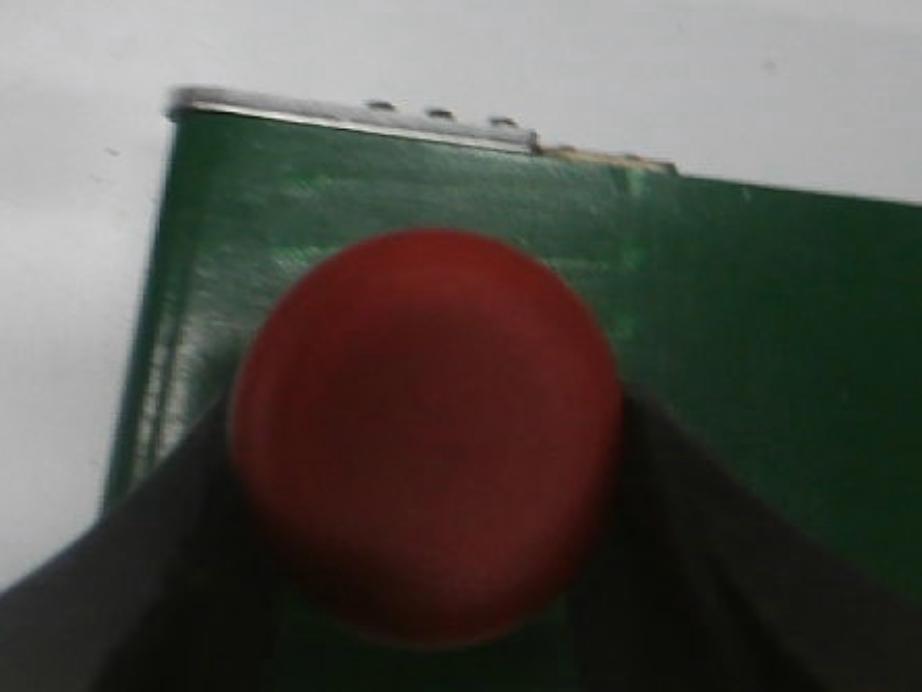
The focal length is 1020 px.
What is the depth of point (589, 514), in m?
0.097
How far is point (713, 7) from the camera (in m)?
0.309
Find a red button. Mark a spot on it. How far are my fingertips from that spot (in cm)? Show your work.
Where the fingertips would meet: pixel (422, 509), depth ≈ 11.6 cm
Red button: pixel (427, 405), depth ≈ 9.5 cm
Ahead = object depth - fingertip depth = 9.5 - 11.6 = -2.1 cm
Right of the fingertips ≈ 0.1 cm
Down from the fingertips ≈ -1.6 cm
Distance = √(ahead² + right² + down²) = √((-2.1)² + 0.1² + (-1.6)²) = 2.6 cm
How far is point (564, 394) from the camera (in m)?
0.098
